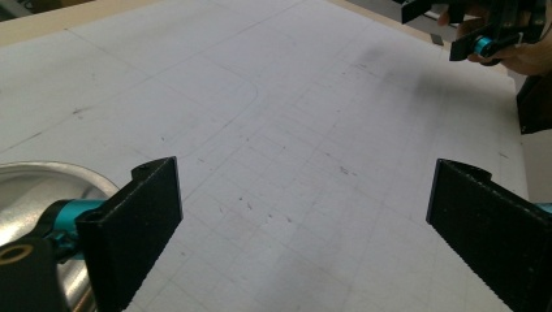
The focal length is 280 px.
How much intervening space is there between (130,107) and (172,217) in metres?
0.199

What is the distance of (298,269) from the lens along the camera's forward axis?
18.2cm

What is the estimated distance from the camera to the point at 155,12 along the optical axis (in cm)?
37.6

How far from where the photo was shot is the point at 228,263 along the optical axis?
0.176 metres

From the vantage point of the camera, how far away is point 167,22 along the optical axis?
14.27 inches

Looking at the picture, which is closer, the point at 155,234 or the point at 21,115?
the point at 155,234

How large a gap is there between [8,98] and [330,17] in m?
0.446

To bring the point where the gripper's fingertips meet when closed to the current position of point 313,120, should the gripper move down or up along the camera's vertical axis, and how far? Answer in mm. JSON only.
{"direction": "up", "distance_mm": 44}

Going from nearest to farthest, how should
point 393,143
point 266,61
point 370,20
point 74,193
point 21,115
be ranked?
point 74,193
point 21,115
point 393,143
point 266,61
point 370,20

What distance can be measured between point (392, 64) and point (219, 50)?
0.811 feet

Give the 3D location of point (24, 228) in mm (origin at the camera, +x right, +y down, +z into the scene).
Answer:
(-145, 42, 162)

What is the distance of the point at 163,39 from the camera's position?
33.4 centimetres

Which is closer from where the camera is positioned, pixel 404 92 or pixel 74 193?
pixel 74 193

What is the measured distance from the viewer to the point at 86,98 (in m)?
0.247

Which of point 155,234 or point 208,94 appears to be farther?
point 208,94

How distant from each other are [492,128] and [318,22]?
0.293 meters

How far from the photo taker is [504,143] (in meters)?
0.327

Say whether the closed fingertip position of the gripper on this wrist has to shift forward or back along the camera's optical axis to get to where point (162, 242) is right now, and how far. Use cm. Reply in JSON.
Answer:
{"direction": "back", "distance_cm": 3.1}

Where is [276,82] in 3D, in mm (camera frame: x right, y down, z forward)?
(0, -83, 320)

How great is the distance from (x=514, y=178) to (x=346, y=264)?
0.736ft

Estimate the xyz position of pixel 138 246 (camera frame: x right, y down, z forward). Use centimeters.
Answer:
(-3.5, 2.3, 7.1)

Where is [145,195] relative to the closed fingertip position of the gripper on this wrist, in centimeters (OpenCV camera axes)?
(-4.4, 0.3, -3.9)

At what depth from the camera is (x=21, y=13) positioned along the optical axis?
1.346 meters

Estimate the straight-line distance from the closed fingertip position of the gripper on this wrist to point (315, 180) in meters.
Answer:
0.124

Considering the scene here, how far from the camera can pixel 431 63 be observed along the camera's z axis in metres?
0.439

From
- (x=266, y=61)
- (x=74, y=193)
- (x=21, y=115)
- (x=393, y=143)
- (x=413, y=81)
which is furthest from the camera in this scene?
(x=413, y=81)

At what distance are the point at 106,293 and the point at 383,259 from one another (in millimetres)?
182
